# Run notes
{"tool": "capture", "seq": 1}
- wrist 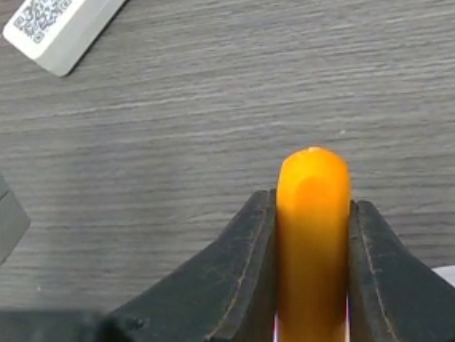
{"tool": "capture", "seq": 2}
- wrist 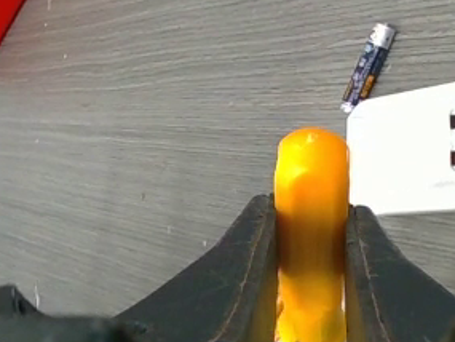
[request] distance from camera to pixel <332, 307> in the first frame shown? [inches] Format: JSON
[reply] {"result_in": 5.2}
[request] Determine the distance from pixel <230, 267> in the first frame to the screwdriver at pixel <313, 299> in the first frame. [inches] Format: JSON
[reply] {"result_in": 1.4}
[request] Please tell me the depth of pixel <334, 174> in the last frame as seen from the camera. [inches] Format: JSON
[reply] {"result_in": 4.8}
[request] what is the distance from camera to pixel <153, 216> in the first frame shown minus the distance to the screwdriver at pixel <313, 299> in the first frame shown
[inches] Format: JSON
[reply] {"result_in": 4.9}
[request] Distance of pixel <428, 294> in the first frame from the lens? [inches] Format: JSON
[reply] {"result_in": 3.4}
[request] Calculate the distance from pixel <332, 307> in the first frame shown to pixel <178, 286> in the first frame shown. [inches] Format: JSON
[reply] {"result_in": 1.9}
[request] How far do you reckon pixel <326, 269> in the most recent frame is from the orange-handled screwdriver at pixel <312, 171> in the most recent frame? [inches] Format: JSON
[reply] {"result_in": 1.1}
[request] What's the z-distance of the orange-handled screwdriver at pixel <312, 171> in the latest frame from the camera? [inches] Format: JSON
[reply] {"result_in": 4.8}
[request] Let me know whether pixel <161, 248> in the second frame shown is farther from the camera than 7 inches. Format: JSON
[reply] {"result": true}
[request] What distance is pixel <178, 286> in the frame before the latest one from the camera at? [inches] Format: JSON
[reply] {"result_in": 3.7}
